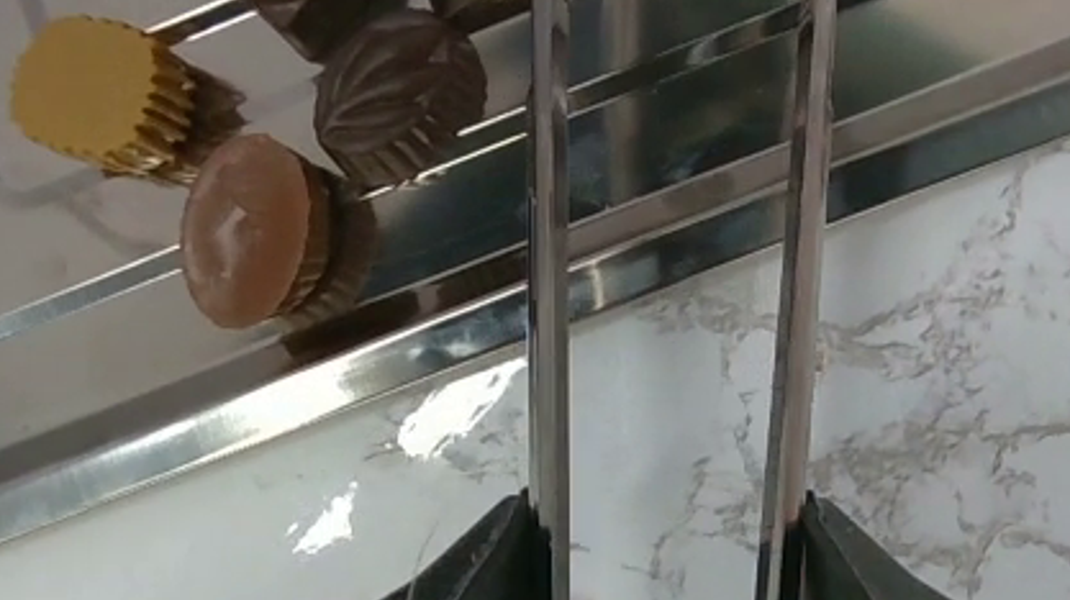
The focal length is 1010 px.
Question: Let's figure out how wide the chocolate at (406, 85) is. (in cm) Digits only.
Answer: 3.4

